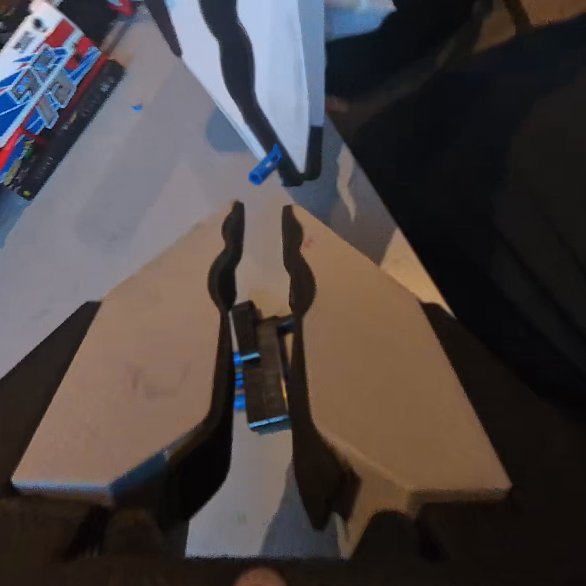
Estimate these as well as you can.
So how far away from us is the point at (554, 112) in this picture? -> Roughly 26.9 centimetres.
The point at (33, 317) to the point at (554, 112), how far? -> Roughly 29.3 centimetres.
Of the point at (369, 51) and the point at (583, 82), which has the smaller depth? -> The point at (583, 82), it seems.
